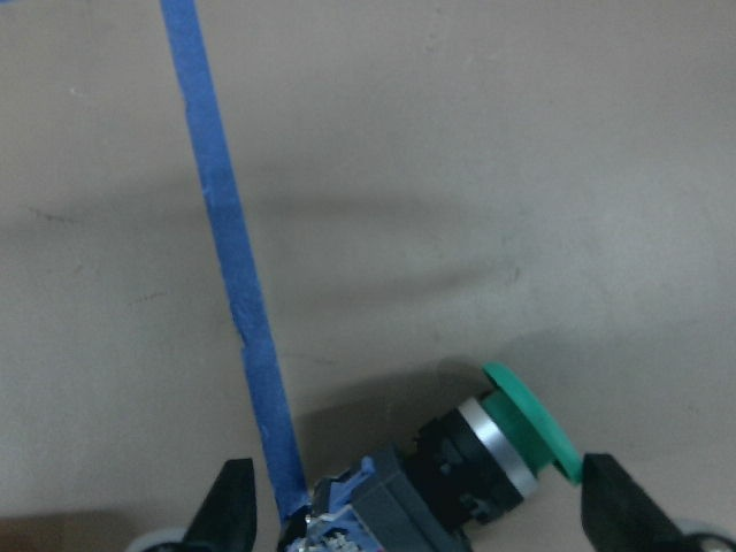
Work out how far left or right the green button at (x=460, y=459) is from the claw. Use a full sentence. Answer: The left/right displacement of the green button at (x=460, y=459) relative to the tool tip is 0.5 inches right.
